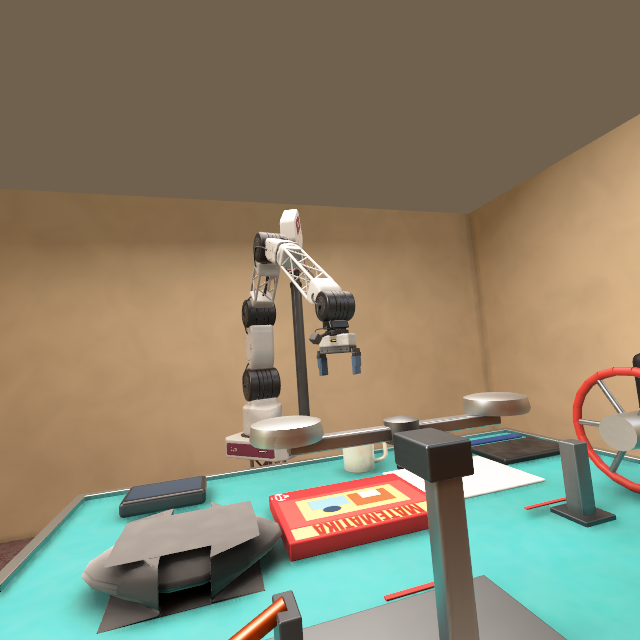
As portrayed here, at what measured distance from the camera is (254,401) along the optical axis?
165.6 centimetres

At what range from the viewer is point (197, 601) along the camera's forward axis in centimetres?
48.6

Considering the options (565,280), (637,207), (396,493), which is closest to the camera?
(396,493)

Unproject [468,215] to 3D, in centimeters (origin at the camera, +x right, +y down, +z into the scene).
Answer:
(149.7, -105.4, 364.3)

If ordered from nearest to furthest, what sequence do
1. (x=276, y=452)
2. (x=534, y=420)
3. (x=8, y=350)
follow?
(x=276, y=452) → (x=8, y=350) → (x=534, y=420)

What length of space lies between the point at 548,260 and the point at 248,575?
3075 millimetres

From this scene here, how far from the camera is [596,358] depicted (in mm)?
2491

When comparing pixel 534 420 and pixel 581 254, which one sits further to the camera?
pixel 534 420

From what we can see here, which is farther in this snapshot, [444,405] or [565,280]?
[444,405]

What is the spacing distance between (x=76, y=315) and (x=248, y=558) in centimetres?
263.1

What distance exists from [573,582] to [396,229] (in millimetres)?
3171

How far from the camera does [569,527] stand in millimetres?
610

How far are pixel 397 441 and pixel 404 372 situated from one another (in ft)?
9.858

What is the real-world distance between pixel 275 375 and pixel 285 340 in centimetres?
127.6

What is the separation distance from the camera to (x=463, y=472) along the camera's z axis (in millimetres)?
298

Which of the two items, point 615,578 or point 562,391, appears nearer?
point 615,578

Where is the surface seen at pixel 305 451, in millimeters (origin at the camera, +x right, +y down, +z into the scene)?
(-13, 122, 334)

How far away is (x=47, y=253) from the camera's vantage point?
2.554 metres

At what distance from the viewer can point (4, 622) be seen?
1.557 feet

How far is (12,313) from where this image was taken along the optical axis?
2.454m

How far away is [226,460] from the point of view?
8.967 ft

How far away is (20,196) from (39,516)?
2.183 metres

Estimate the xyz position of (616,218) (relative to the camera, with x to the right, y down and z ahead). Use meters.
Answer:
(1.915, -0.656, 2.334)
